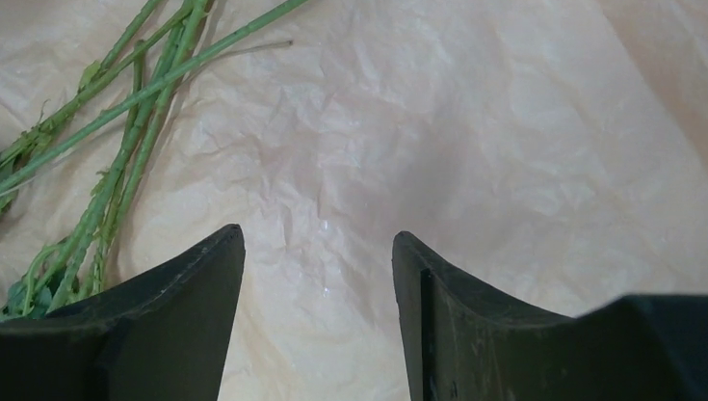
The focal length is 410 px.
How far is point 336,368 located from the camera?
23.7 cm

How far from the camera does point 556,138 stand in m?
0.207

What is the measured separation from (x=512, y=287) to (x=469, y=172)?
0.214 feet

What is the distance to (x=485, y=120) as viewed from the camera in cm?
21.0

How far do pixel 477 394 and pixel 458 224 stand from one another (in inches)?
6.39

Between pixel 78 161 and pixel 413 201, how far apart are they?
0.665 feet

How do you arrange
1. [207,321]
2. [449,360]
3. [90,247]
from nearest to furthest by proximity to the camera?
[449,360]
[207,321]
[90,247]

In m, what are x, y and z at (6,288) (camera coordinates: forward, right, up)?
(0.268, -0.236, -0.060)

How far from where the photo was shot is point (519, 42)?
7.95 inches

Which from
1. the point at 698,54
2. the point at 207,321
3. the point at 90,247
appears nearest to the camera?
the point at 207,321

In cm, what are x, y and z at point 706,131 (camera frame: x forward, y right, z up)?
(19.7, 16.3, 3.2)

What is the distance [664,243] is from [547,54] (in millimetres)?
108

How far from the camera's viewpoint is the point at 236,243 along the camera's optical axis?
0.137 m

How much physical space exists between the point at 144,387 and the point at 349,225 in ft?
0.532

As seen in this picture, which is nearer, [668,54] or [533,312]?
[533,312]

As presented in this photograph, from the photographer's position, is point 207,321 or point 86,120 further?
point 86,120

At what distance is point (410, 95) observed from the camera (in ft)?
0.700

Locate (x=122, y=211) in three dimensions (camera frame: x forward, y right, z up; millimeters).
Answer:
(235, -136, -6)

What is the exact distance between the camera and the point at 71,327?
56 millimetres

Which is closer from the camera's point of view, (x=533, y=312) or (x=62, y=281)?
(x=533, y=312)

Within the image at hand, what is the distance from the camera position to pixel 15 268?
0.866 ft

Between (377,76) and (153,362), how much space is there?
0.573 ft

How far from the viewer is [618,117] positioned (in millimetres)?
201
